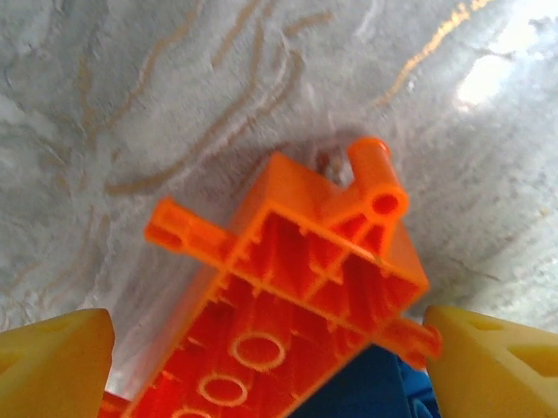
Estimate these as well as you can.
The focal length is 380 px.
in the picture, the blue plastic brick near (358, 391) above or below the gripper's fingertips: Below
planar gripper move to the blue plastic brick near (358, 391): Right 23 mm and down 15 mm
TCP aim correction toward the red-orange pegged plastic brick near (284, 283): Right 3 mm and up 28 mm
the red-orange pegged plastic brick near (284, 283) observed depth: 65 mm
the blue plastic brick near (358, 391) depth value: 94 mm
